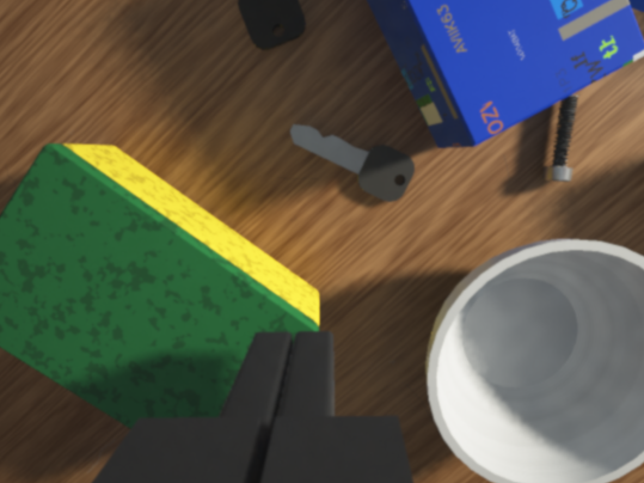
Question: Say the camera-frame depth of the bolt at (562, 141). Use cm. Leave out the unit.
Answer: 15.5

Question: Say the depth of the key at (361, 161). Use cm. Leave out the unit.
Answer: 15.9

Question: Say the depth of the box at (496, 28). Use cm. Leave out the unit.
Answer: 11.6

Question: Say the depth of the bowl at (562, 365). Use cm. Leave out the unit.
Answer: 17.4

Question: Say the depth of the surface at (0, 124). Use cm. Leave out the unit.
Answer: 15.9

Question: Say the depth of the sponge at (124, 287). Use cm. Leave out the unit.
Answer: 13.0

